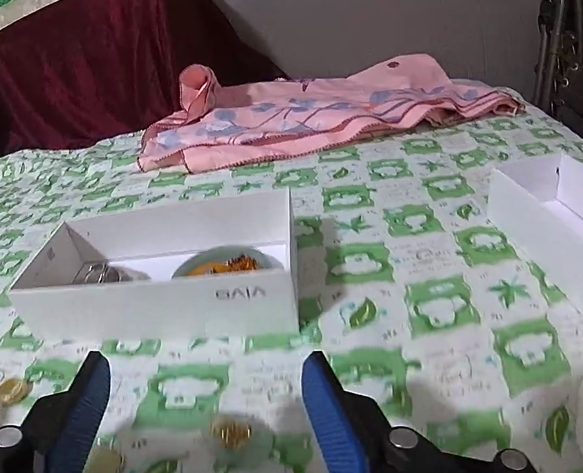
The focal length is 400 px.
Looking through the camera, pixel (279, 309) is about 8.2 inches away.
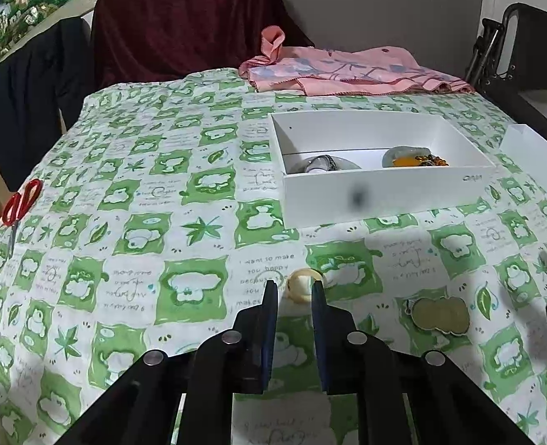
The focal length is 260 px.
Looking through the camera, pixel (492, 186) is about 7.8 inches away.
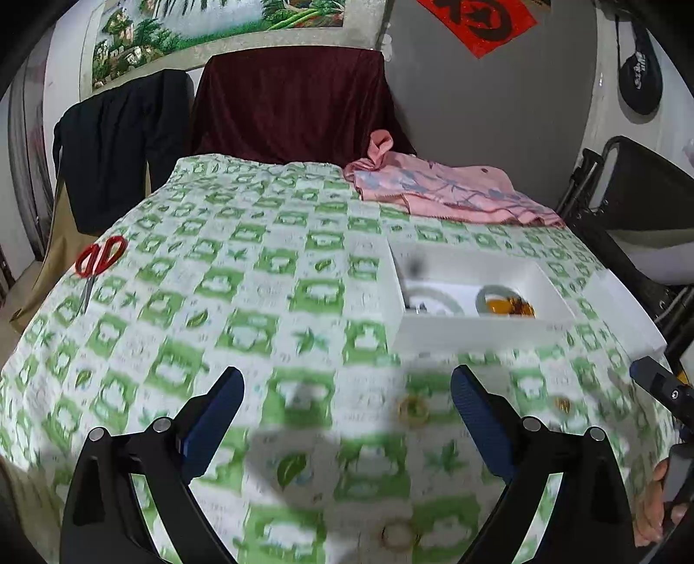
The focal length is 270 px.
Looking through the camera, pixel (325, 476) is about 4.9 inches away.
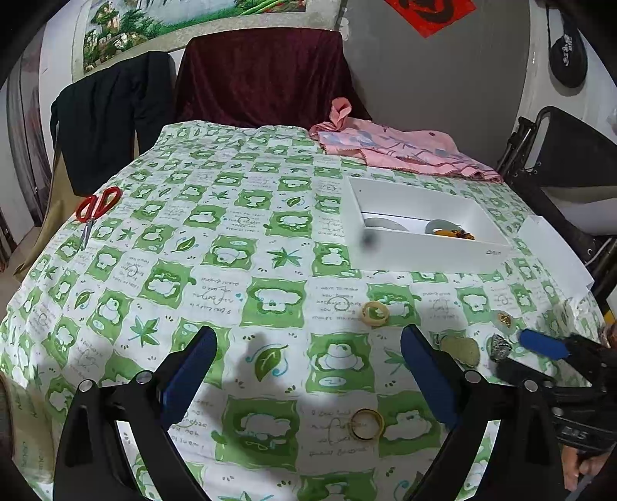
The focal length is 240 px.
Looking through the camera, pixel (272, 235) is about 8.9 inches away.
